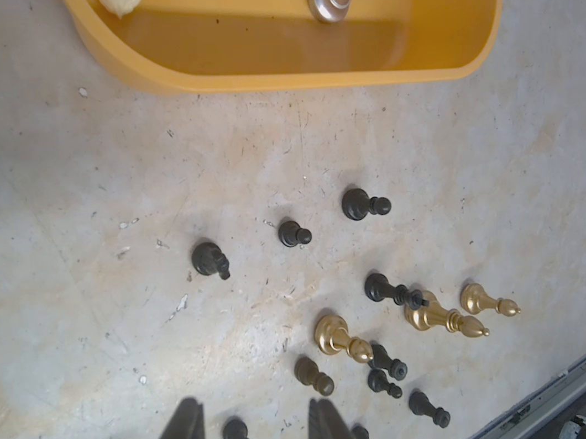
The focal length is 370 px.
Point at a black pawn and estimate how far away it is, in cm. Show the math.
Pixel: (360, 205)
Edges: (342, 199), (385, 214)
Apparent span = √((385 - 342)² + (214 - 199)²) = 46 px
Actual span ≈ 3.0 cm
Depth = focal length · actual span / apparent span = 370 · 3.0 / 46 = 24.1 cm
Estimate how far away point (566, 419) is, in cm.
39.3
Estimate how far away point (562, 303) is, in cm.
40.1
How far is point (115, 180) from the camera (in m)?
0.188
